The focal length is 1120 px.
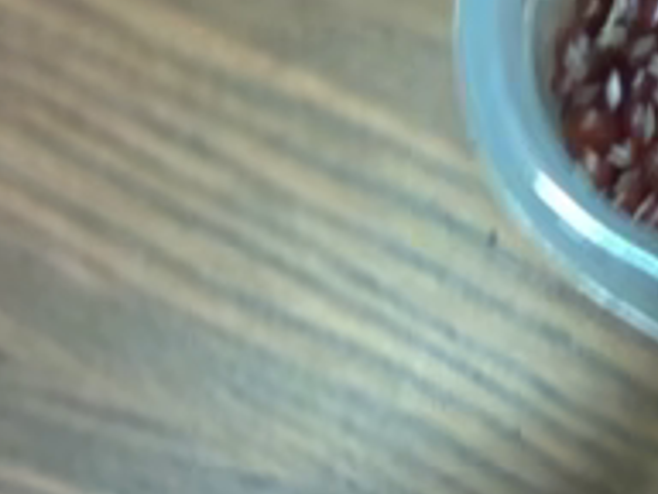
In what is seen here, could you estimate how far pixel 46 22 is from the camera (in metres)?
0.241

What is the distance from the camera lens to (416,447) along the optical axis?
215mm

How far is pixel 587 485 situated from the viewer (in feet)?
0.679

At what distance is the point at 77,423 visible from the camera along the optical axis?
0.230 m

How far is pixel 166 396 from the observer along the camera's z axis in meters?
0.227

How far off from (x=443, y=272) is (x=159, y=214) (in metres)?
0.056

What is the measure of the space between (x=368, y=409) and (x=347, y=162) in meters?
0.048

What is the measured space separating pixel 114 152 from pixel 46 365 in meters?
0.042

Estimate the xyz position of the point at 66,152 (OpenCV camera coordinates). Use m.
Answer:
(-0.049, -0.019, 0.237)

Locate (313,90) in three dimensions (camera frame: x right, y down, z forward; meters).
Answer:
(-0.002, -0.031, 0.227)

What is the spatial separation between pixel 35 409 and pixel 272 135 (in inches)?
2.67

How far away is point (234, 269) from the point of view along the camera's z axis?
0.226 meters

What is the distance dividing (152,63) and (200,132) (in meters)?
0.017

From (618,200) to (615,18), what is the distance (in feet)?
0.095

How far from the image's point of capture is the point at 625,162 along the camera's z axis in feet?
0.553

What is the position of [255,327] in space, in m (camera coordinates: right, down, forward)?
(-0.013, 0.015, 0.224)

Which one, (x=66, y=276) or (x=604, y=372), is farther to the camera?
(x=66, y=276)

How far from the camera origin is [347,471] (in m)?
0.217

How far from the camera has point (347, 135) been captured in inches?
8.85

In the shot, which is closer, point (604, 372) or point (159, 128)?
point (604, 372)
